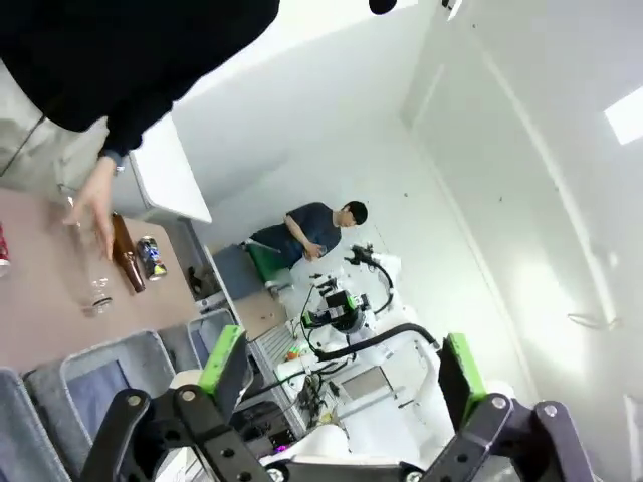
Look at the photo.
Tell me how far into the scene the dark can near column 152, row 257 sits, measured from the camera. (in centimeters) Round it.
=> approximately 86 cm
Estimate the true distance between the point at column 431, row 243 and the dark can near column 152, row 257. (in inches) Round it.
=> approximately 108 in
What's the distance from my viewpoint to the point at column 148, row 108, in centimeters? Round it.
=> approximately 62 cm
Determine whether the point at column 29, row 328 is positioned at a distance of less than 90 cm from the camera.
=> yes
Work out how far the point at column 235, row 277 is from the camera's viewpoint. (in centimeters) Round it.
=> approximately 191 cm
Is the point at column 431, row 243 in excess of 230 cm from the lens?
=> yes
